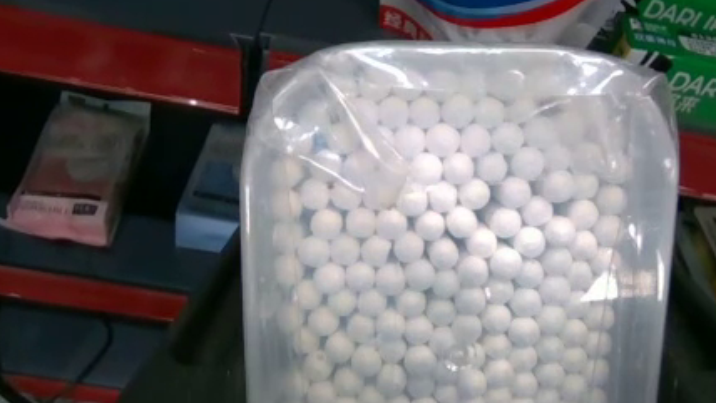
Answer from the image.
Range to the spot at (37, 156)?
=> roughly 728 millimeters
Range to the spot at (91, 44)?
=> roughly 315 millimeters
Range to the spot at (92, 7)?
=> roughly 315 millimeters
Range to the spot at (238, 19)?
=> roughly 322 millimeters
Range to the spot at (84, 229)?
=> roughly 696 millimeters
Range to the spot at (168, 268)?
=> roughly 706 millimeters
